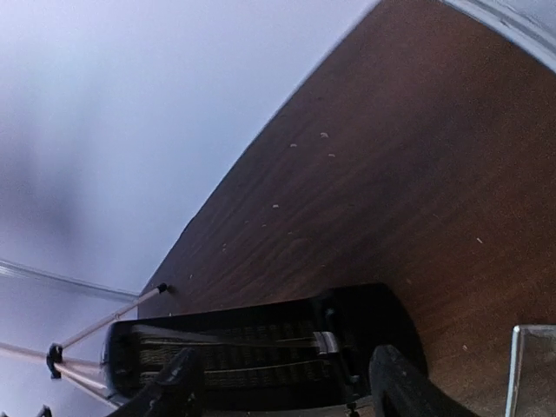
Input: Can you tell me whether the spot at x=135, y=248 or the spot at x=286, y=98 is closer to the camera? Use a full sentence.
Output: Between the spot at x=286, y=98 and the spot at x=135, y=248, the nearer to the camera turns out to be the spot at x=286, y=98.
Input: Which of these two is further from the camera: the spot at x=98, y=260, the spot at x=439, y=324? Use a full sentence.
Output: Between the spot at x=98, y=260 and the spot at x=439, y=324, the object deeper in the scene is the spot at x=98, y=260.
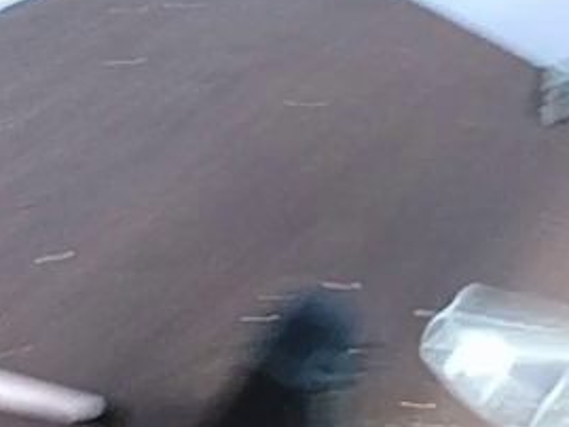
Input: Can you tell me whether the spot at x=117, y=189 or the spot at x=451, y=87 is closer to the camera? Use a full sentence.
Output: Between the spot at x=451, y=87 and the spot at x=117, y=189, the nearer to the camera turns out to be the spot at x=117, y=189.
